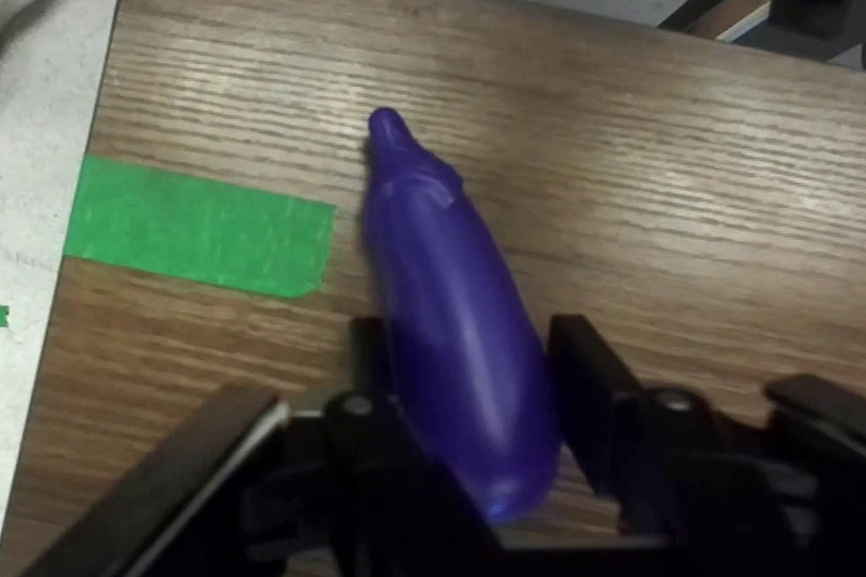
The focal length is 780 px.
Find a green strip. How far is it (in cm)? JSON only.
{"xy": [212, 233], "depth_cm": 19.0}
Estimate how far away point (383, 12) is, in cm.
19.3
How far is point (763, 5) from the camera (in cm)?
26.1
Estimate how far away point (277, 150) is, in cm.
19.1
